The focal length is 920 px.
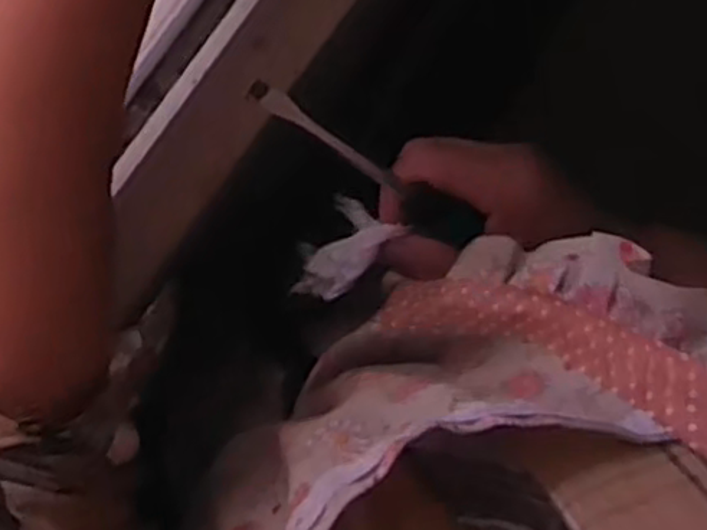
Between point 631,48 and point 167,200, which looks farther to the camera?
point 631,48

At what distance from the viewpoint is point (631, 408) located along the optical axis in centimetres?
30.7

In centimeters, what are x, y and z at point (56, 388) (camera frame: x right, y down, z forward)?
(-8.9, 3.7, 27.8)

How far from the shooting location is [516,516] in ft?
0.913

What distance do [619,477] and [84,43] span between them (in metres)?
0.210

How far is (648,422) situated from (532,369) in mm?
60

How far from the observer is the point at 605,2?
1.551 m

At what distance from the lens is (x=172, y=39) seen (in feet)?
1.333

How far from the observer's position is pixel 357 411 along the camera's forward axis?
0.315m

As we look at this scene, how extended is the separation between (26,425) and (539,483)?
0.159m

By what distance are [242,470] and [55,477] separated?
0.102 metres

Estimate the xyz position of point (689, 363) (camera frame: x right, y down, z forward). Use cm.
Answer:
(11.0, 3.2, 30.1)

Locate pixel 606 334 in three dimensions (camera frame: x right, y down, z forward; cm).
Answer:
(9.0, 2.5, 32.7)

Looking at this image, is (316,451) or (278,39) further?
(278,39)

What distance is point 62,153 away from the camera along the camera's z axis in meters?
0.279

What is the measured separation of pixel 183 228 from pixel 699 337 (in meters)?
0.241

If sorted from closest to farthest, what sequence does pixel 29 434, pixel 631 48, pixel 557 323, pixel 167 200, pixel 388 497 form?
pixel 29 434
pixel 388 497
pixel 557 323
pixel 167 200
pixel 631 48

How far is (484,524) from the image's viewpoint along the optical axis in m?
0.277

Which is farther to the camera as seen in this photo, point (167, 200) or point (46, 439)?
point (167, 200)

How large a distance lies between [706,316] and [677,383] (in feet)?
0.079

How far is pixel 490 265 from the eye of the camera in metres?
0.364

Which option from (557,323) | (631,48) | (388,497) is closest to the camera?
(388,497)

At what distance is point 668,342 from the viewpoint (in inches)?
12.11
